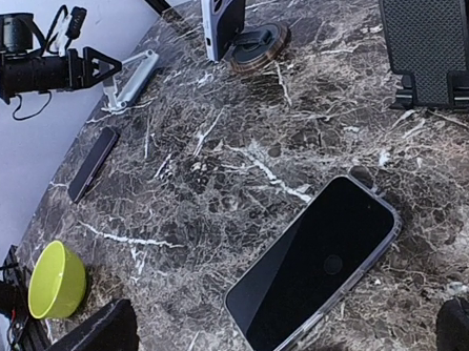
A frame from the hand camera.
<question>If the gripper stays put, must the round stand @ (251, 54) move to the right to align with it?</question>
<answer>yes</answer>
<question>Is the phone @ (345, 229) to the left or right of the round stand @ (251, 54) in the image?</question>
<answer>right</answer>
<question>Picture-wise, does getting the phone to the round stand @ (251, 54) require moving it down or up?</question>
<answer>up</answer>
